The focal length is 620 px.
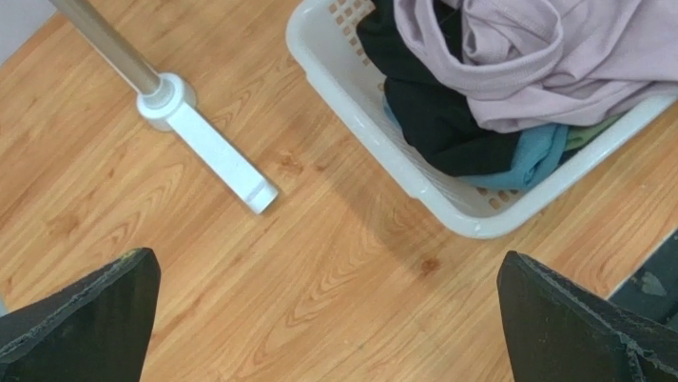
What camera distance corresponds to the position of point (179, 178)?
0.635m

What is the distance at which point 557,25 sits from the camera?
1.291 feet

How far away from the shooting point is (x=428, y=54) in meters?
0.435

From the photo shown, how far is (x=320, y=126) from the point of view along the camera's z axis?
601mm

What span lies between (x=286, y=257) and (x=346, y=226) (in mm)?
62

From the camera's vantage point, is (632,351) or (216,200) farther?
(216,200)

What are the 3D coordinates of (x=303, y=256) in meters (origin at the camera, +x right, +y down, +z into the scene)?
(-0.032, 0.059, 0.559)

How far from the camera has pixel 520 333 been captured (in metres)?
0.132

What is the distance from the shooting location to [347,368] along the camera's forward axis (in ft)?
1.679

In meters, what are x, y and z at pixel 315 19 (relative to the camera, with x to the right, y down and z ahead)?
(-0.020, -0.145, 0.524)

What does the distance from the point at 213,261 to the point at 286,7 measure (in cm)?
28.5

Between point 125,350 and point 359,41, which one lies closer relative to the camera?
point 125,350

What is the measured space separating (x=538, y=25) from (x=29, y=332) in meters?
0.382

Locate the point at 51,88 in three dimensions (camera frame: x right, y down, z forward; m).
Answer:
(-0.350, -0.125, 0.744)

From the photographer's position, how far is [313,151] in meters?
0.594

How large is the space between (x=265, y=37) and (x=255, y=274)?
0.259 metres

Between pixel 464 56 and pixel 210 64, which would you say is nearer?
pixel 464 56

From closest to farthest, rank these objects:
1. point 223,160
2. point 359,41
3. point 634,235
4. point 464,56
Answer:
point 464,56 < point 634,235 < point 359,41 < point 223,160

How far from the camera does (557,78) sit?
414 millimetres

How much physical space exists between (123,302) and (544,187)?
330 millimetres

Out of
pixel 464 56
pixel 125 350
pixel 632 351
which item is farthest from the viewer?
pixel 464 56

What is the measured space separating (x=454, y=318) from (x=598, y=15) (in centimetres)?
24.9

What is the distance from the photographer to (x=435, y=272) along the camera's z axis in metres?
0.516
